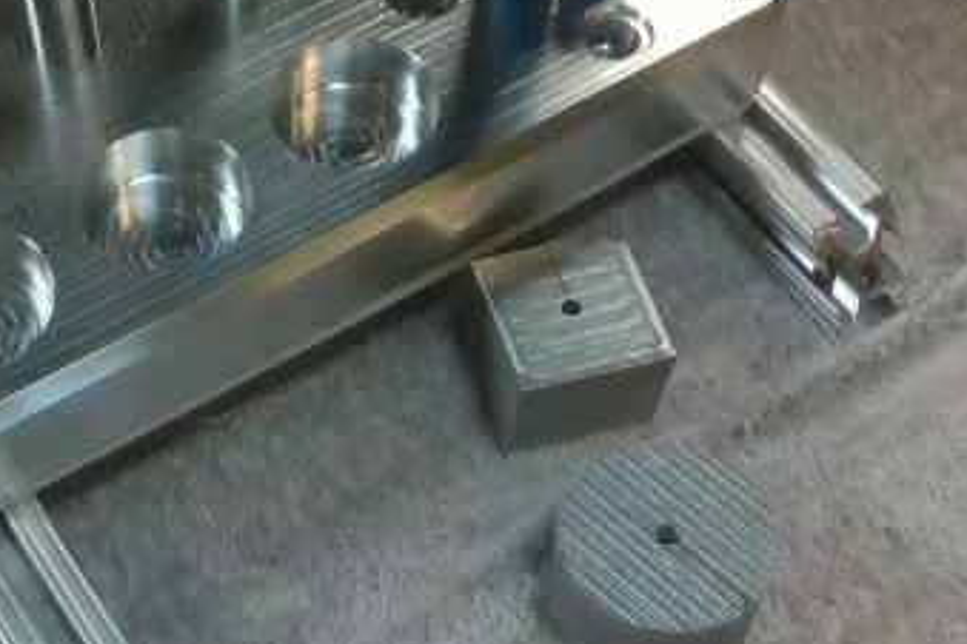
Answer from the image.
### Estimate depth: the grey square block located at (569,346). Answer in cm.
41.0 cm

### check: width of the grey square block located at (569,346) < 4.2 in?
yes

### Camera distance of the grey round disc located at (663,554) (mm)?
384 mm

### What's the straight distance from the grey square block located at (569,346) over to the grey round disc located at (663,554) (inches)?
2.3 in

